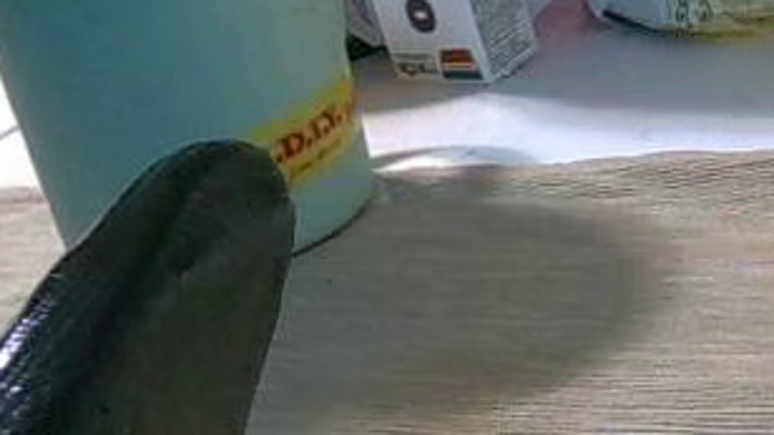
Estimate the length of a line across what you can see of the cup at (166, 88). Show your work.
True span ≈ 7.1 cm
Endpoints: (19, 120), (346, 50)
Span in pixels = √((346 − 19)² + (120 − 50)²) = 334 px
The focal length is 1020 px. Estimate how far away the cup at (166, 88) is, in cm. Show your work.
Distance from the camera = focal length × true span / span in pixels = 1020 × 7.1 / 334 = 21.7 cm
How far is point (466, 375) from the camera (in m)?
0.17
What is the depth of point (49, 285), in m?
0.07
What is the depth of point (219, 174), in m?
0.09
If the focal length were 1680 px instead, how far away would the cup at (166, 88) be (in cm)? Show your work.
Distance from the camera = focal length × true span / span in pixels = 1680 × 7.1 / 334 = 35.7 cm
